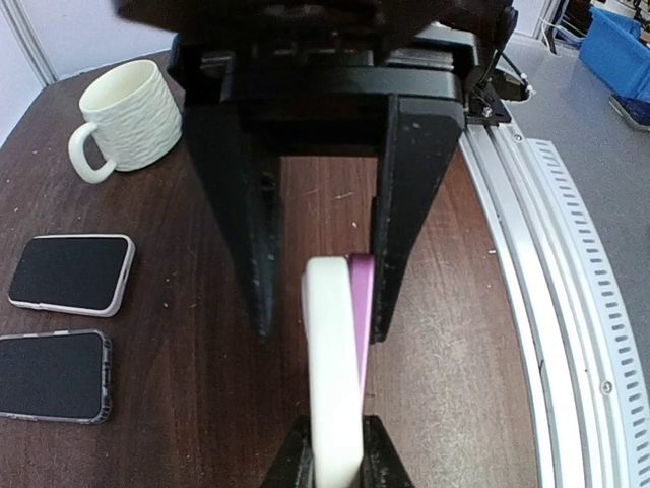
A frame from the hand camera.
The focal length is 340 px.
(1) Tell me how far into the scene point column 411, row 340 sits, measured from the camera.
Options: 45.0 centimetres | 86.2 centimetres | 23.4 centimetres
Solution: 23.4 centimetres
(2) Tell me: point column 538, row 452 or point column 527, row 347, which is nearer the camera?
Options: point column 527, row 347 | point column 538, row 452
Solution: point column 538, row 452
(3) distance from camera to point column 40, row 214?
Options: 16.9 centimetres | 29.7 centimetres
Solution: 29.7 centimetres
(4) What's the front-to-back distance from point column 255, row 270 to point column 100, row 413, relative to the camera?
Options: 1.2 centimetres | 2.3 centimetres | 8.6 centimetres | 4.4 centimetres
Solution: 8.6 centimetres
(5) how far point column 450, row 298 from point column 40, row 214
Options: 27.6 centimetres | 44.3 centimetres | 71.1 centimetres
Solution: 44.3 centimetres
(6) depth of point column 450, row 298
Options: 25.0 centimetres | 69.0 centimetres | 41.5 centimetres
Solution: 25.0 centimetres
